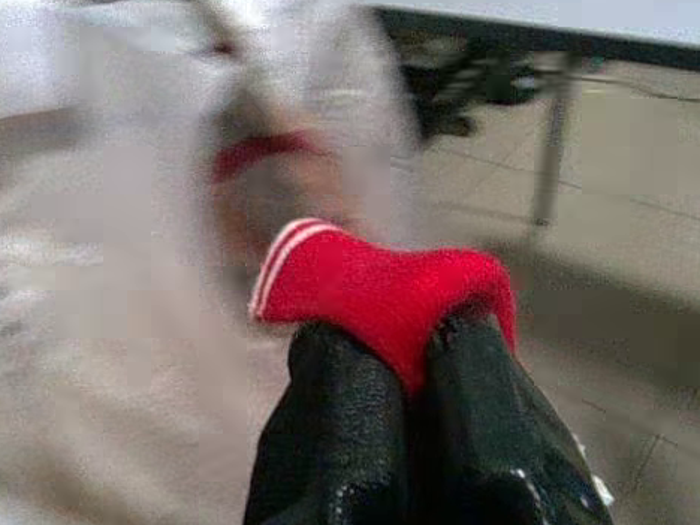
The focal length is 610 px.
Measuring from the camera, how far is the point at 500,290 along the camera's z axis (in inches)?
3.16

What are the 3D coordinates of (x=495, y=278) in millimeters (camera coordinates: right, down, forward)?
(19, 2, 80)

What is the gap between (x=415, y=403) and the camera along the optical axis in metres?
0.069

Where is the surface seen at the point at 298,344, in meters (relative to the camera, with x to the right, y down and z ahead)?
(-0.007, 0.010, 0.078)

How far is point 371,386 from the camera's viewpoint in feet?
0.216

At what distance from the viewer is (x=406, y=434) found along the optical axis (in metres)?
0.066

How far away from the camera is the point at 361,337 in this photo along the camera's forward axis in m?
0.070

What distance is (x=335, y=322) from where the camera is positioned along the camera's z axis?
7.4cm

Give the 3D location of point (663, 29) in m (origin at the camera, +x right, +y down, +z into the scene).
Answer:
(0.199, -0.148, 0.387)

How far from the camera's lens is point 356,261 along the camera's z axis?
8.2 centimetres

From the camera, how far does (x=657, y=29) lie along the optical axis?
388mm

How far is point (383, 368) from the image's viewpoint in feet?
0.225
